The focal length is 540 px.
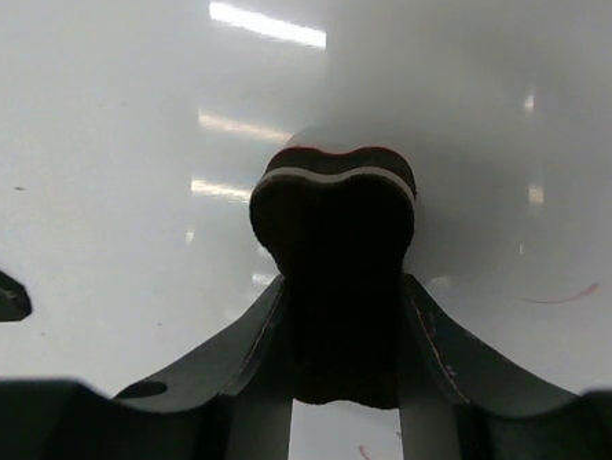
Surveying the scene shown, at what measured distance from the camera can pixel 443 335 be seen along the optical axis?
9.9 centimetres

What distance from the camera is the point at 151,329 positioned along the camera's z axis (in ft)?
0.62

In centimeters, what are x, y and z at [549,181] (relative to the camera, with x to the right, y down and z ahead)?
(6.3, -1.3, 13.3)

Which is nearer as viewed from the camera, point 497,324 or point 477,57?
point 477,57

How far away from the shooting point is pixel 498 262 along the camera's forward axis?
0.482 ft

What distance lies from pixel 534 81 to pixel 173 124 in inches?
3.67

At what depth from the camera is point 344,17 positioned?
12.5cm

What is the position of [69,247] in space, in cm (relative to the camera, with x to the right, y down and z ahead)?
(-7.5, 0.5, 17.7)

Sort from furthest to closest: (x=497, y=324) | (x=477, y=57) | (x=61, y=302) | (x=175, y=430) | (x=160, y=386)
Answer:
(x=61, y=302), (x=497, y=324), (x=477, y=57), (x=160, y=386), (x=175, y=430)

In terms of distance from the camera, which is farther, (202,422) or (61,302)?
(61,302)

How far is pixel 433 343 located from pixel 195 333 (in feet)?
0.36

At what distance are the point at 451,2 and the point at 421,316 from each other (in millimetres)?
70

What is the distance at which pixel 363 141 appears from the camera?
5.45 inches

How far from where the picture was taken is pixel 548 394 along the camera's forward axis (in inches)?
2.70

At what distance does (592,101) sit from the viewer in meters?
0.12

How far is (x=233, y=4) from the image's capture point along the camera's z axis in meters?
0.13

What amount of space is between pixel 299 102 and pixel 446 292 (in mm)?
69

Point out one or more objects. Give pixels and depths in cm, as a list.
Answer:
- dark eraser [333,212]: 12.8 cm
